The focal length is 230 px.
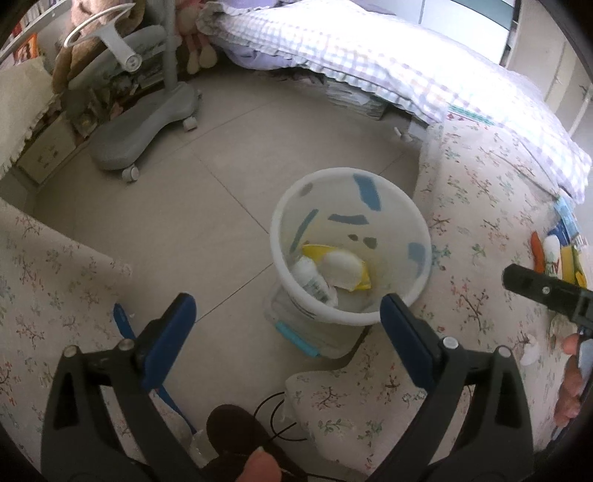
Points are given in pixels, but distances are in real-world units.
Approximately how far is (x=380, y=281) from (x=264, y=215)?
368mm

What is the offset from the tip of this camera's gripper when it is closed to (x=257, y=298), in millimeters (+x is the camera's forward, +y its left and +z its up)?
(370, 68, -113)

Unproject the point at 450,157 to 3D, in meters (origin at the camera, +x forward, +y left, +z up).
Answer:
(0.283, -0.261, 0.122)

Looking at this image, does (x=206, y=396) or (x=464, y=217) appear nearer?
(x=464, y=217)

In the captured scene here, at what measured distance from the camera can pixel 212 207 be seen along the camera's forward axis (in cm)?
62.2

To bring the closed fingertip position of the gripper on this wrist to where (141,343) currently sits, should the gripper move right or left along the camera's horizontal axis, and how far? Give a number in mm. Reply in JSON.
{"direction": "left", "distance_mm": 53}

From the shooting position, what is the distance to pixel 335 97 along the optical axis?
2.787 ft

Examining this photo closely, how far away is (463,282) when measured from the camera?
191 millimetres

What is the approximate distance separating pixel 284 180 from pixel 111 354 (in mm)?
646

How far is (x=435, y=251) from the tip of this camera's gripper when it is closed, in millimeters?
191

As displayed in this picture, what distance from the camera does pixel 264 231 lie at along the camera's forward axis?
0.583 metres

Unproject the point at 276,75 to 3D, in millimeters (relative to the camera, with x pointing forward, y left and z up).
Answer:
(1012, 59, 847)

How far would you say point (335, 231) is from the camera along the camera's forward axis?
0.378 m

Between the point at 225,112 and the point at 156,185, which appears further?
the point at 225,112

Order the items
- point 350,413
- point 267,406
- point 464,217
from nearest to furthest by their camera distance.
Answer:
point 350,413
point 464,217
point 267,406

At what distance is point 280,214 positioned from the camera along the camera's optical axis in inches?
9.31

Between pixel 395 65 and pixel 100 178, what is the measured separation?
3.713 feet

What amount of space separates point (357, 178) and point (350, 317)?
0.562 ft

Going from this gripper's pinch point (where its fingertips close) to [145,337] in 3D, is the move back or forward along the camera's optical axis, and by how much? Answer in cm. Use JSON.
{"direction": "back", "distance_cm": 6.4}

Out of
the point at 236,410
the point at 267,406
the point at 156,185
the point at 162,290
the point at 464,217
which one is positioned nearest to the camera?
the point at 464,217

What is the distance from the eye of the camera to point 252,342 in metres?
0.453

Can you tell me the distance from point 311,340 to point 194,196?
0.524 meters

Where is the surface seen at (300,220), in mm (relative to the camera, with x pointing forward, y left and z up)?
(316, -17, 18)

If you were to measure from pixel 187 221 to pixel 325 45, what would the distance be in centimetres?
68.2

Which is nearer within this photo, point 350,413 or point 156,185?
point 350,413

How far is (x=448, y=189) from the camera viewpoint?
0.830ft

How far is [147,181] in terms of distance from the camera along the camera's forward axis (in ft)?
2.236
